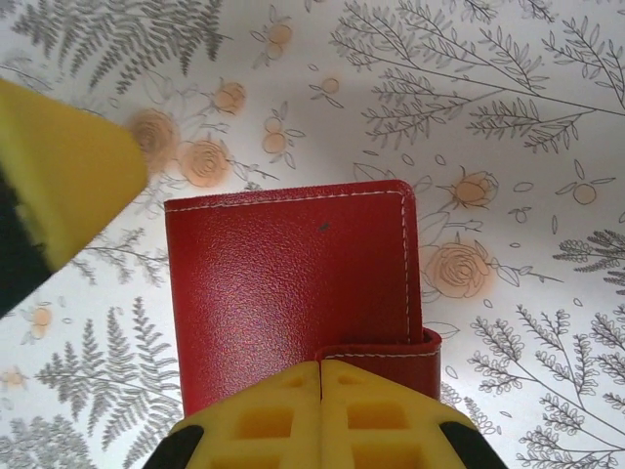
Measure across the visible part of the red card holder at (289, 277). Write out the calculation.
Actual size ≈ 7.1 cm
Edge pixels: (174, 308), (419, 288)
Size in the image = √((419 - 174)² + (308 - 288)²) = 246 px
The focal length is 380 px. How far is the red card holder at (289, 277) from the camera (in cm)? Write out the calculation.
Distance = focal length × actual size / size in the image = 380 × 7.1 / 246 = 11.0 cm
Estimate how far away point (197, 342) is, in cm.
11.1
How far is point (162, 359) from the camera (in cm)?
21.6
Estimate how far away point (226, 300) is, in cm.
10.7
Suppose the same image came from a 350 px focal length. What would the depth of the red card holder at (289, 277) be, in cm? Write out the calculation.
Distance = focal length × actual size / size in the image = 350 × 7.1 / 246 = 10.1 cm
